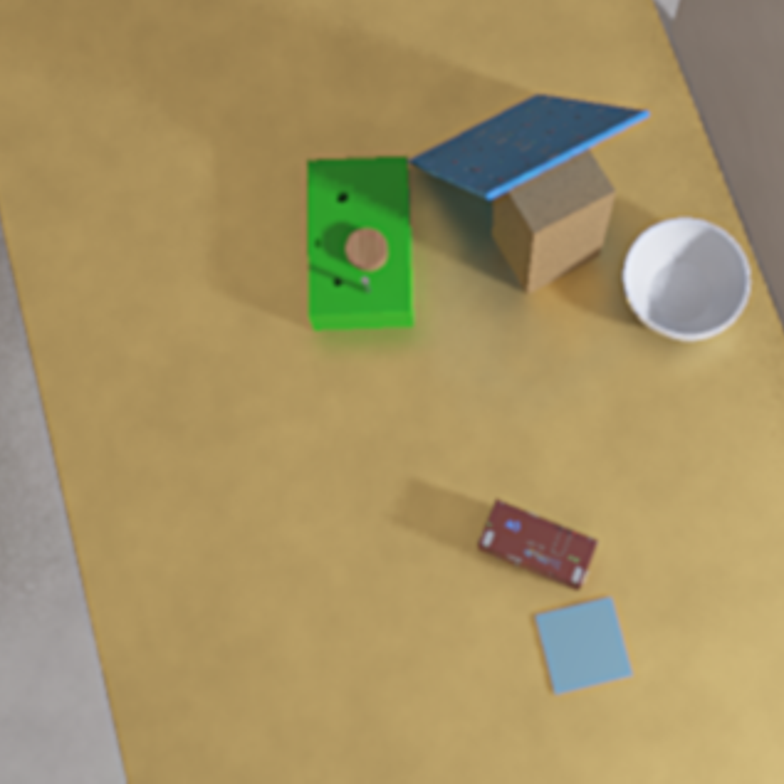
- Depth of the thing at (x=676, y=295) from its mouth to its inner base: 0.037 m
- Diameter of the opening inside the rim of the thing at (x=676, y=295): 0.094 m
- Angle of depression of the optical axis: 76°
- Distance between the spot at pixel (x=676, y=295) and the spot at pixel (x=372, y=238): 0.250 m
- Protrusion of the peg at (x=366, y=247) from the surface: 0.011 m
